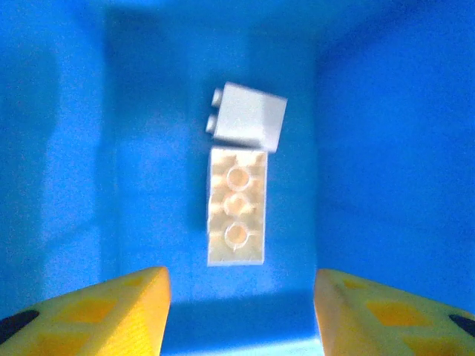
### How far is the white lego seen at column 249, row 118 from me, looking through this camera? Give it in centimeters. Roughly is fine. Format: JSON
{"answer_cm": 17}

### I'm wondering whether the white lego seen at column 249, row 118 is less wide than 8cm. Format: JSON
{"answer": true}

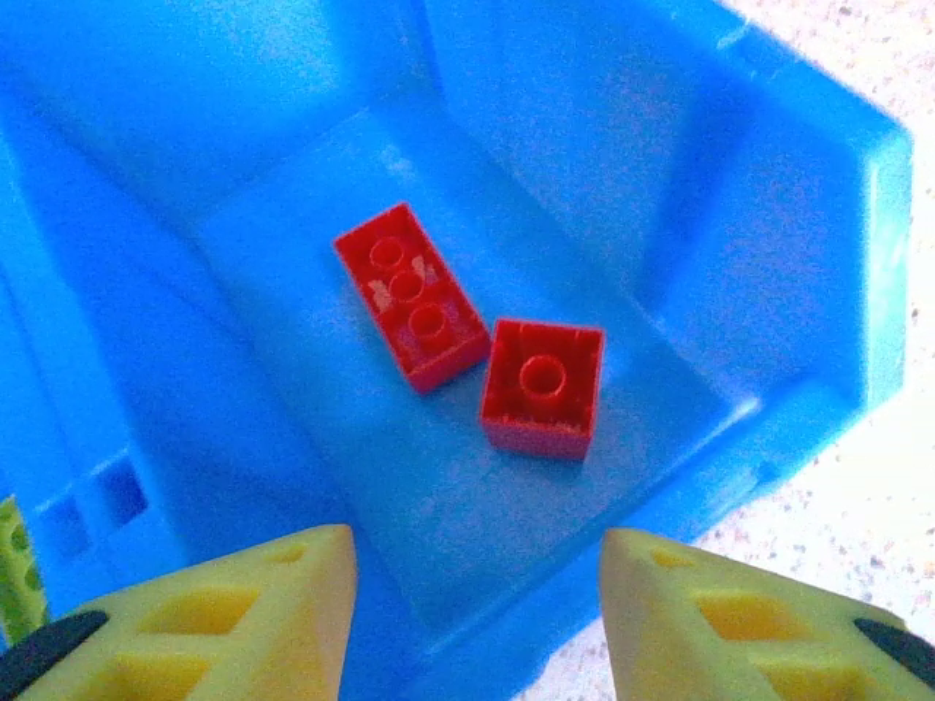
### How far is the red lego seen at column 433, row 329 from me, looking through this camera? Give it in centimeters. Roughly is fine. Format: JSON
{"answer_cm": 20}

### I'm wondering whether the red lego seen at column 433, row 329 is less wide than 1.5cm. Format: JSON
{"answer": false}

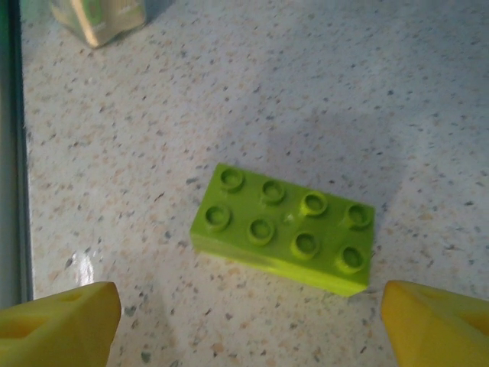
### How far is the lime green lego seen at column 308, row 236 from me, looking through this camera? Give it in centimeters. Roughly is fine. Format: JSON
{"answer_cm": 10}

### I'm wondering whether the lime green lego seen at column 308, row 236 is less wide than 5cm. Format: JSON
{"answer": true}

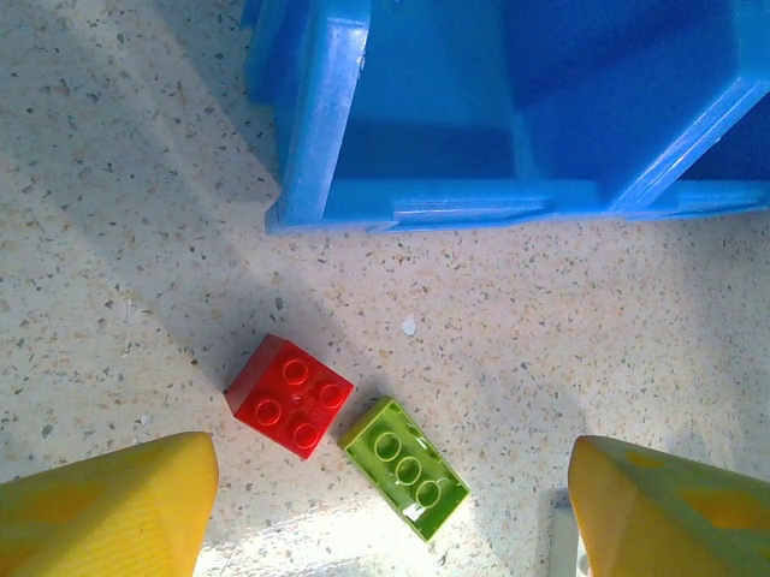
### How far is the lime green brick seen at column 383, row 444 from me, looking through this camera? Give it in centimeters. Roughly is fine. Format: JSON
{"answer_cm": 21}

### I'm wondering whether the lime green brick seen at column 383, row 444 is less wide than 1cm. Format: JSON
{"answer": false}

